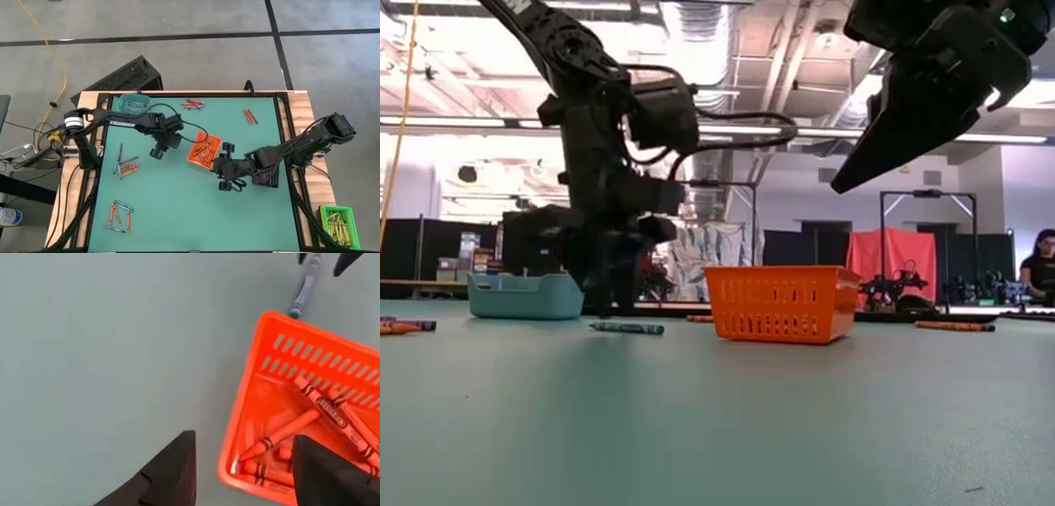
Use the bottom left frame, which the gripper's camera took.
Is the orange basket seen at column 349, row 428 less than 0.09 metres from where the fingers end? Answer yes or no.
no

